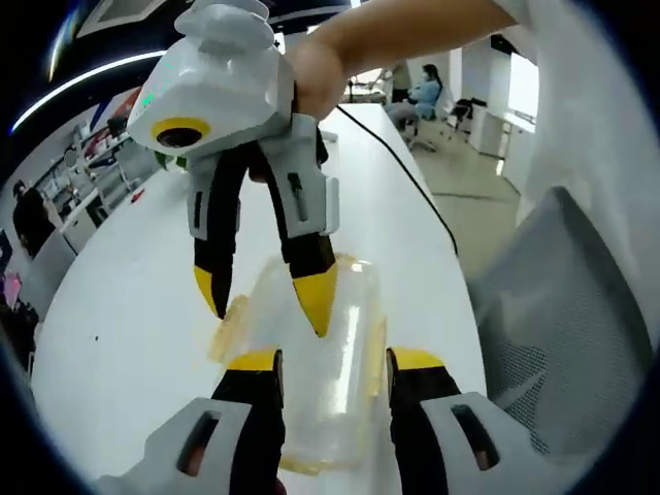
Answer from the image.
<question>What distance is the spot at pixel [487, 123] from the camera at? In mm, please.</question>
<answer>2324 millimetres.</answer>
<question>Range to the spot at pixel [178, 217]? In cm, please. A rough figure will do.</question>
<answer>43 centimetres.</answer>
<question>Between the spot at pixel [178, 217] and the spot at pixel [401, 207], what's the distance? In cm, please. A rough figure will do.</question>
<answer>50 centimetres.</answer>
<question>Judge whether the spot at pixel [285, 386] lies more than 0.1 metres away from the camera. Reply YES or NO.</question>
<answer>YES.</answer>
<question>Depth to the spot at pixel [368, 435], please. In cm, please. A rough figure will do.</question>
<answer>14 centimetres.</answer>
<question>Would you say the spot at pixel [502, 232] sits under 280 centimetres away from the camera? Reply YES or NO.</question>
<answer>YES.</answer>
